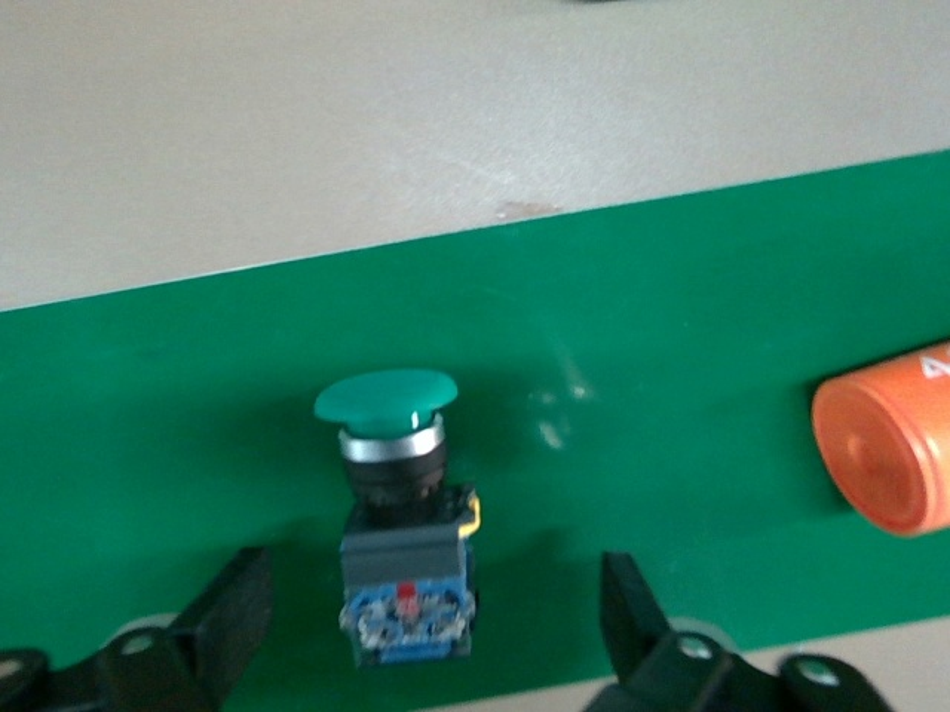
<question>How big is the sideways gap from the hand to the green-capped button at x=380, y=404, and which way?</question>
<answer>1.6 centimetres to the left.</answer>
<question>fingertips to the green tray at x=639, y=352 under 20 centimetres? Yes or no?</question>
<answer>Yes.</answer>
